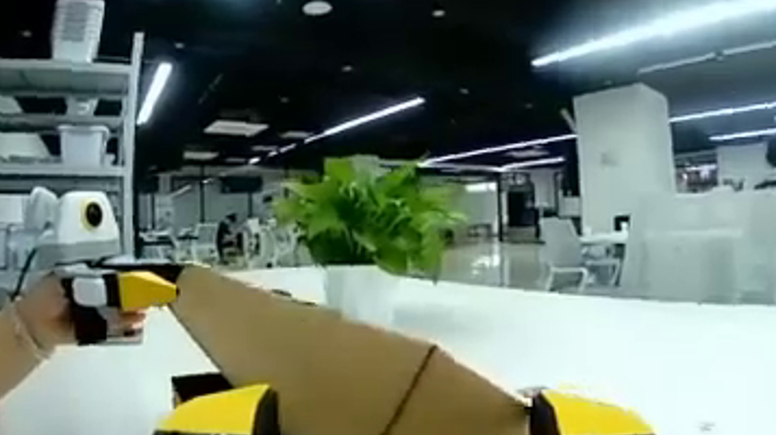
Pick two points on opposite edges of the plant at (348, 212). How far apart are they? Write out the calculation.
Actual size ≈ 34.8 cm
Edge pixels: (279, 205), (450, 224)
Size in the image = √((450 − 279)² + (224 − 205)²) = 172 px
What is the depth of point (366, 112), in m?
5.682
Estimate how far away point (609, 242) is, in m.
3.190
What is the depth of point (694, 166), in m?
5.126
